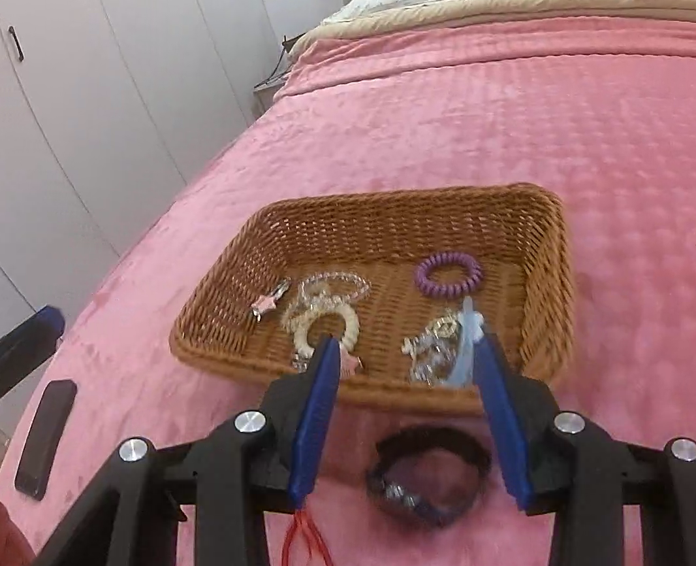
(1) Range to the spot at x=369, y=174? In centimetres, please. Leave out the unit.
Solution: 50.5
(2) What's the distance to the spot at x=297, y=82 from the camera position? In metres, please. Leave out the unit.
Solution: 1.002
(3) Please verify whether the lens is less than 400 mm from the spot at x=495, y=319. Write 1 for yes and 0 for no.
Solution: 1
